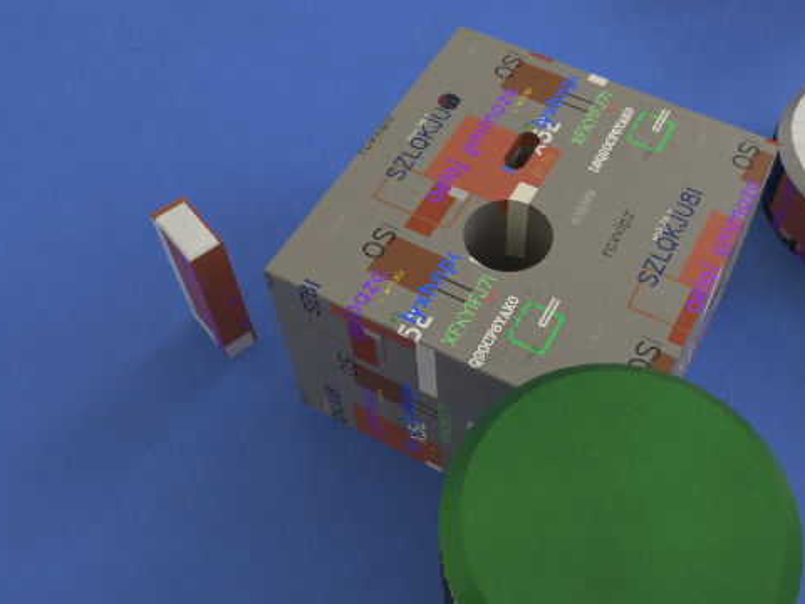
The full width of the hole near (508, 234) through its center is 1.0 in.
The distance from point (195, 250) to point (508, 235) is 3.6 in.
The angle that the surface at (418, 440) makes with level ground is 90°.
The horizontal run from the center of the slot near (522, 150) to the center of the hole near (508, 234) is 1.2 in.
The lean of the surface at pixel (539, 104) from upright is 90°.
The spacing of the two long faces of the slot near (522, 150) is 0.3 in.
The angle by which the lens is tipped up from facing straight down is 34°.
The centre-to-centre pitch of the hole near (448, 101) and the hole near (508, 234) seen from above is 2.1 in.
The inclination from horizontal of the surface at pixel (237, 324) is 90°.
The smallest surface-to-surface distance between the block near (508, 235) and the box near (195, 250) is 1.1 in.
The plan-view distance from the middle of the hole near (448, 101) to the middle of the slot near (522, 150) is 1.1 in.
